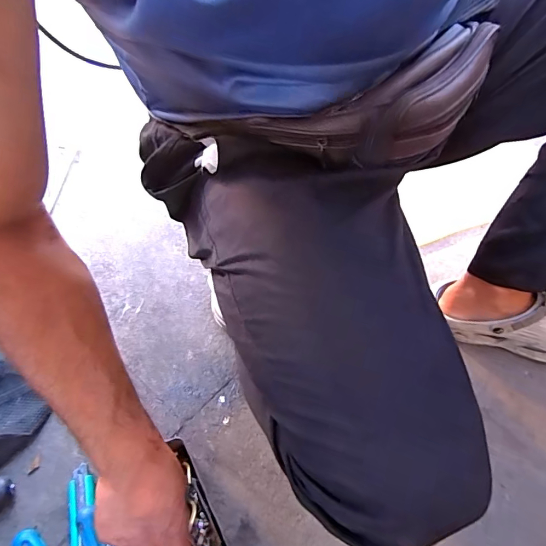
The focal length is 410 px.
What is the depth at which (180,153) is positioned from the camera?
40.7 centimetres

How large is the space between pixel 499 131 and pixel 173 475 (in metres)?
0.51

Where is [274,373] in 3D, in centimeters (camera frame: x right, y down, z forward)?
(0.1, 7.4, 29.5)

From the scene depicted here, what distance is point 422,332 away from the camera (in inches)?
11.75

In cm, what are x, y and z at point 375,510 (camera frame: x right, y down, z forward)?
(6.6, 15.3, 25.3)

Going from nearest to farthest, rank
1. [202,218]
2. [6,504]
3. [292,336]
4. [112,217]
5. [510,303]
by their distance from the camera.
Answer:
[292,336] < [202,218] < [6,504] < [510,303] < [112,217]

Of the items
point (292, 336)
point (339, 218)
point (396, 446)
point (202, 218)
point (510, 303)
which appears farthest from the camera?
point (510, 303)

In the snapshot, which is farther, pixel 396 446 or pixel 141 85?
pixel 141 85

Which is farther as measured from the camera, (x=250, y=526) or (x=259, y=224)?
(x=250, y=526)

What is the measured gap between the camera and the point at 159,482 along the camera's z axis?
383 millimetres

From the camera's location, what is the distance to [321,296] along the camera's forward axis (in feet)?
0.98

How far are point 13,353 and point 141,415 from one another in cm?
12.2

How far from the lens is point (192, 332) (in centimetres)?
66.5

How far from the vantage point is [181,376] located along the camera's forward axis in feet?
2.00

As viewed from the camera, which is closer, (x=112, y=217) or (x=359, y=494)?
(x=359, y=494)

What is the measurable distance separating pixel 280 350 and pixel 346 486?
101mm

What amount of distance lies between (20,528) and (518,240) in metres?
0.72

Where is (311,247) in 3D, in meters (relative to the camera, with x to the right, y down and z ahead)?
(0.030, -0.019, 0.313)

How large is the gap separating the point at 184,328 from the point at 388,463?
0.47 meters

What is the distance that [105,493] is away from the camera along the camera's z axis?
37.7 cm

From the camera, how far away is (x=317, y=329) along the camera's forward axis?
0.29 m

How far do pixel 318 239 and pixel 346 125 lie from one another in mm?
113

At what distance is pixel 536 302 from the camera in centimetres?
59.8
